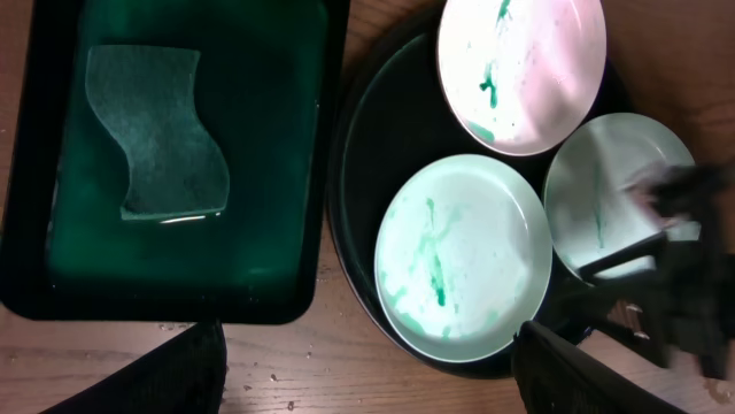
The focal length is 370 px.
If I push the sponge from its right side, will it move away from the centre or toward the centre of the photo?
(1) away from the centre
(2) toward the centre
(1) away from the centre
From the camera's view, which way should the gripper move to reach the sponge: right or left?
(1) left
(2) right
(1) left
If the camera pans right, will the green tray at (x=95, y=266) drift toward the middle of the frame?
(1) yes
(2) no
(2) no
